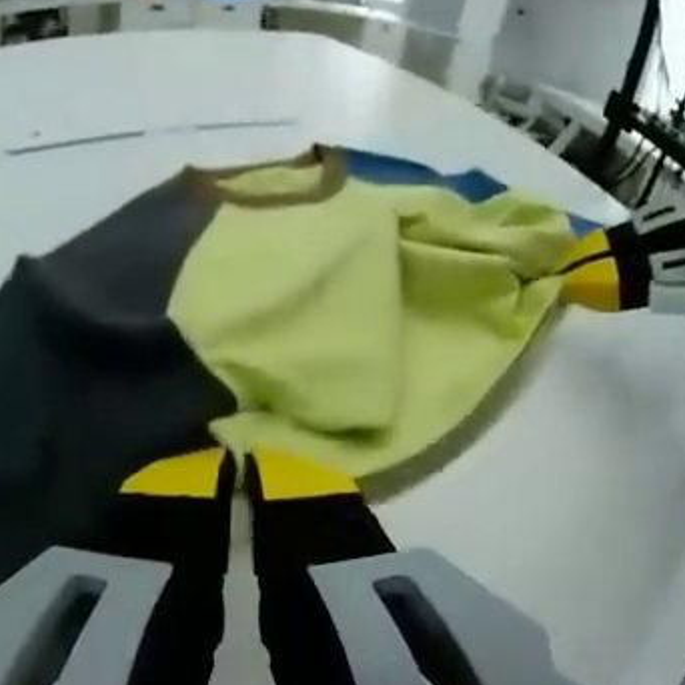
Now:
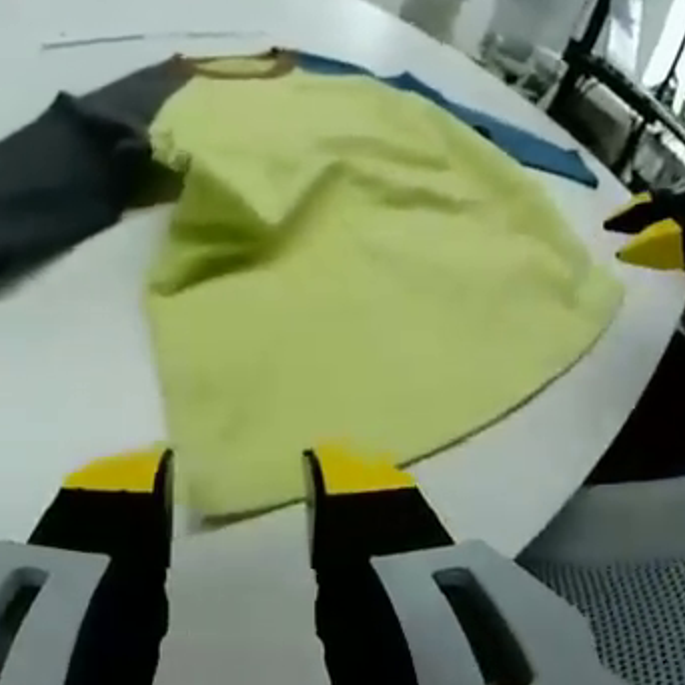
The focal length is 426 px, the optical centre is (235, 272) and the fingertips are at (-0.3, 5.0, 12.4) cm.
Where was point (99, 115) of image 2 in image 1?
[75, 304]
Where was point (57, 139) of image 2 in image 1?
[18, 353]
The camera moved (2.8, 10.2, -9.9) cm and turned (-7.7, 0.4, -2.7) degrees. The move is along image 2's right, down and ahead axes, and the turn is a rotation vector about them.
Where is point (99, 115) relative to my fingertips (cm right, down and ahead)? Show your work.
Same point in image 1: (75, 304)
Lens distortion: too large to triangulate
Depth by eye ≈ 28.6 cm
Right of the camera ≈ -10.0 cm
Down from the camera ≈ -11.5 cm
Offset = (right, down, depth) − fingertips = (-10.0, -11.5, 28.6) − (-0.3, 5.0, 12.4) = (-9.7, -16.5, 16.2) cm
If I closed now, would that point be between the fingertips? no
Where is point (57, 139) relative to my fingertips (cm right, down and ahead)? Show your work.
Same point in image 1: (18, 353)
Lens distortion: too large to triangulate
Depth by eye ≈ 27.1 cm
Right of the camera ≈ -12.6 cm
Down from the camera ≈ -9.4 cm
Offset = (right, down, depth) − fingertips = (-12.6, -9.4, 27.1) − (-0.3, 5.0, 12.4) = (-12.3, -14.4, 14.7) cm
If I closed now, would that point be between the fingertips? no
